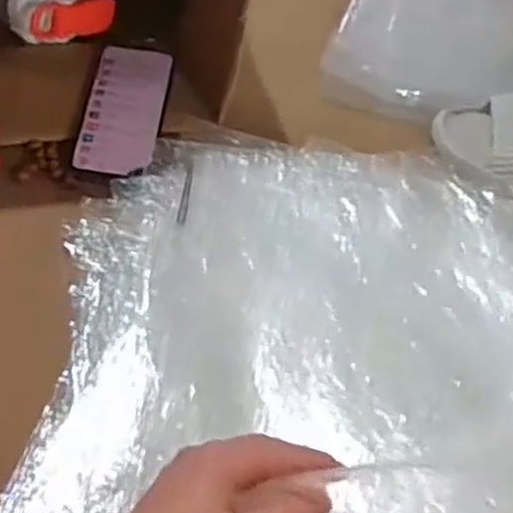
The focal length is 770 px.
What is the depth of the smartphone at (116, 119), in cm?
73.1
